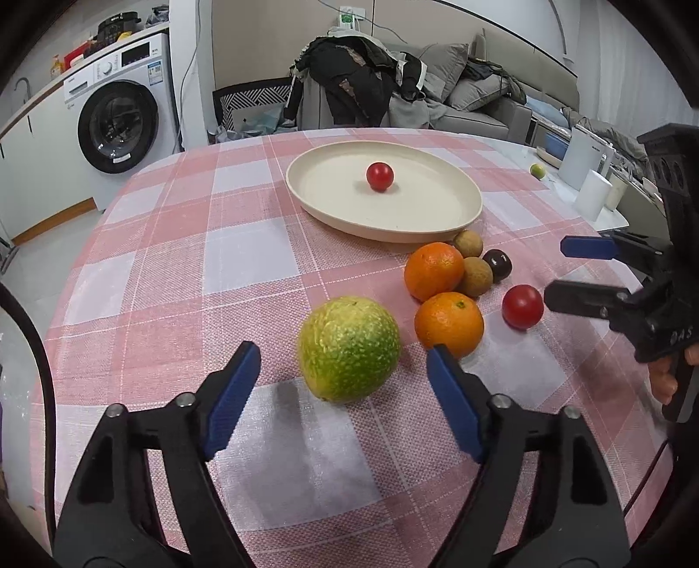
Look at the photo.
<question>What distance separates the surface at (508, 295) from the camera?</question>
<answer>19.1 centimetres</answer>
<question>Can the camera see the large green-yellow fruit right now? (yes/no)</question>
<answer>yes</answer>
<question>Locate a small green fruit and estimate the distance from the camera (cm).</question>
<answer>(538, 171), 69.2 centimetres</answer>
<question>Guess how far the cream plate is from the lens.</question>
<answer>22.2 centimetres</answer>
